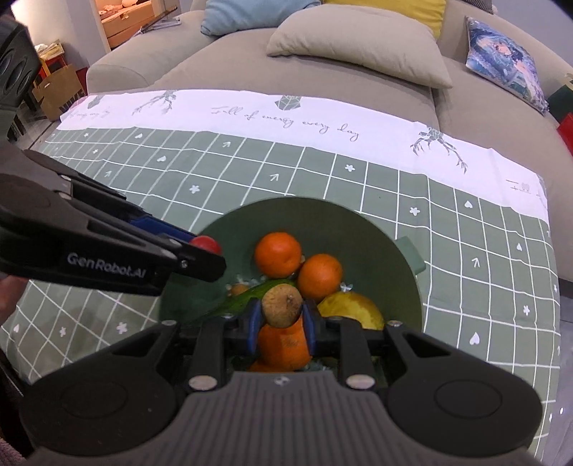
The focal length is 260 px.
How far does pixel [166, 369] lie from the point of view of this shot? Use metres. Looks like 0.067 metres.
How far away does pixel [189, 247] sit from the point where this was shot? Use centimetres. 13.2 centimetres or so.
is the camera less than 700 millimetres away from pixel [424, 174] yes
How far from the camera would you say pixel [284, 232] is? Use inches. Approximately 9.6 inches.
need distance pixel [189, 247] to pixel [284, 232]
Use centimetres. Looks like 12.3 centimetres.
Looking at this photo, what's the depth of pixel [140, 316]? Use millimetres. The depth is 252 millimetres.
